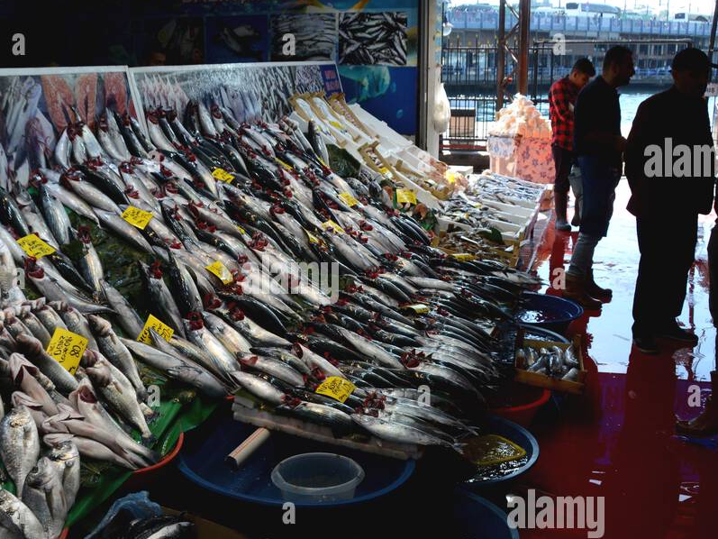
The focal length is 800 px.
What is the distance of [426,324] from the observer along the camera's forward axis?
5.04 meters

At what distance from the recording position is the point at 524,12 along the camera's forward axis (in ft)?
50.2

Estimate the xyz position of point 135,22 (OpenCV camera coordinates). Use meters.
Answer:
(-3.05, -3.35, 10.90)

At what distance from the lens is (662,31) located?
76.5 meters

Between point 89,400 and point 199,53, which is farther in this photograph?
point 199,53

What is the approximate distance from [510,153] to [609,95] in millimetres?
5808

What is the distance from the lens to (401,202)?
765 centimetres

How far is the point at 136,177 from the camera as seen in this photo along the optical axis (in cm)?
499

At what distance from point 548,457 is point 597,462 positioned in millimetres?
283

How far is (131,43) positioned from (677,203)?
7.66 meters

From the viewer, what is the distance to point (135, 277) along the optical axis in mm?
4177

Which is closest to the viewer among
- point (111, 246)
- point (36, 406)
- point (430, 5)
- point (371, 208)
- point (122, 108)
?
point (36, 406)

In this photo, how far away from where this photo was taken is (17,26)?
10.7 meters

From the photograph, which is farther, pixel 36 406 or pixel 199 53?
pixel 199 53

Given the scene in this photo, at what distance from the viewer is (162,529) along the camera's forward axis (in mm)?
2666

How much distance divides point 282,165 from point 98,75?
1818 millimetres

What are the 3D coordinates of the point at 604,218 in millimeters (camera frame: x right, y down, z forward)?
(2333, -476, 7933)

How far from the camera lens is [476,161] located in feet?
50.7

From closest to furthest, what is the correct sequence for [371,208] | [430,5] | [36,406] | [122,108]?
[36,406] < [122,108] < [371,208] < [430,5]

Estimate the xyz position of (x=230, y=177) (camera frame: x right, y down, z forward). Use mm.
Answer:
(-945, -673, 5829)

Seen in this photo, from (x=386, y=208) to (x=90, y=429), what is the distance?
461 cm

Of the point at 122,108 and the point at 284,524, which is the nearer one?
the point at 284,524

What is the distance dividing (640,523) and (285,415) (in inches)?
78.1
